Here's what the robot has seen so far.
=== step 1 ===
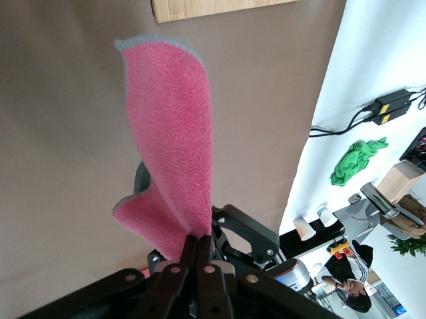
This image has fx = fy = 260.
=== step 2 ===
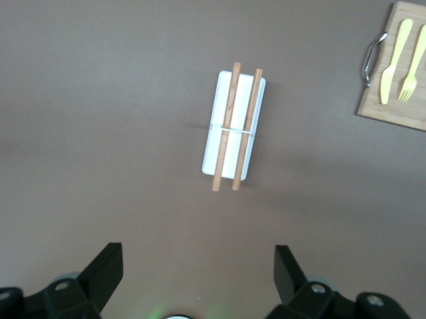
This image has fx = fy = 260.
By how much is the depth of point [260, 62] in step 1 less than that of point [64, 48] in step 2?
110 mm
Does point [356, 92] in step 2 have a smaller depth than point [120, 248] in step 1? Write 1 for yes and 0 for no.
1
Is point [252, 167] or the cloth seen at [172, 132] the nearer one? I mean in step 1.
The cloth seen at [172, 132]
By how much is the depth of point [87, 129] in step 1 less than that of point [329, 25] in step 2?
118 mm
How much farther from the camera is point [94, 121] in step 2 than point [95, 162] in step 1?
127 mm
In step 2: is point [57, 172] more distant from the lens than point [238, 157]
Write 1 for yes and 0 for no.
1
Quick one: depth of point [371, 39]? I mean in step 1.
557 mm
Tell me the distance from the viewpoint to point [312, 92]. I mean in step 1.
601 mm
